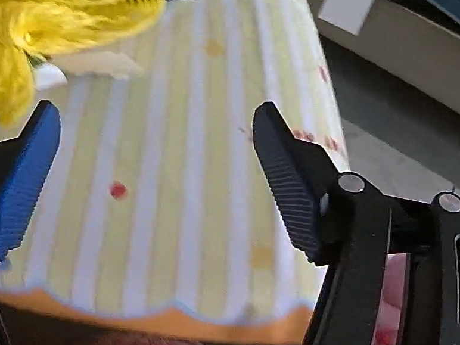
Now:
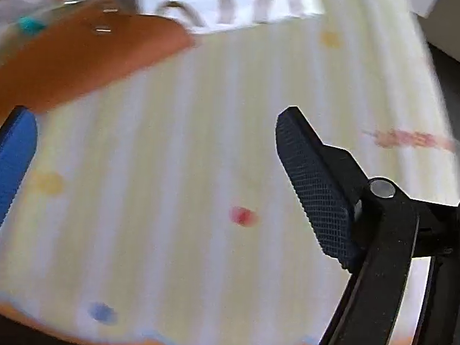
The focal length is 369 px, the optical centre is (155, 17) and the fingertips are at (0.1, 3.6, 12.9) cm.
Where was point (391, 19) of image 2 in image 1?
[282, 32]
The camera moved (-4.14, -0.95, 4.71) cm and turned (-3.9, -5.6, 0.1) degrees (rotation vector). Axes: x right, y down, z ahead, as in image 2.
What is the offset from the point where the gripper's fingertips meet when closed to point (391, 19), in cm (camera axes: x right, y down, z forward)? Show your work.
In image 1: (282, 32)
Lens distortion: too large to triangulate
Estimated depth ≈ 22.6 cm
Right of the camera ≈ 17.0 cm
Down from the camera ≈ 0.1 cm
From the fingertips = (right, down, depth) − fingertips = (17.0, 0.1, 22.6) − (0.1, 3.6, 12.9) = (16.9, -3.5, 9.7) cm
Would closing now pinch that exact spot? no
